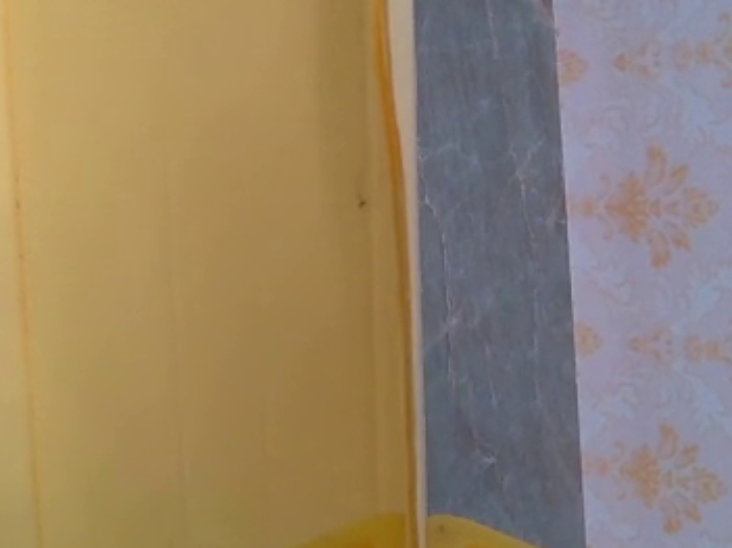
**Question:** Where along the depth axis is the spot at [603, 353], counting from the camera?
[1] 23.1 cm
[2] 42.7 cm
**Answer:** 2

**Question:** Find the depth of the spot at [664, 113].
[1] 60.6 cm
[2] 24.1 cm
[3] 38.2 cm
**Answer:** 3

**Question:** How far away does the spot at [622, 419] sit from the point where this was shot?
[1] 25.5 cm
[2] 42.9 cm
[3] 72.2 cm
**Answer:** 2

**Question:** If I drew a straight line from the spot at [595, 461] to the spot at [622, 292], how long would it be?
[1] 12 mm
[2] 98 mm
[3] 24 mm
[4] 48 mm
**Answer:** 2

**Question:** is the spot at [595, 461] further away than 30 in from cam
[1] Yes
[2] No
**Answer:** 2

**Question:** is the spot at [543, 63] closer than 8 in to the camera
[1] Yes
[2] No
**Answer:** 2

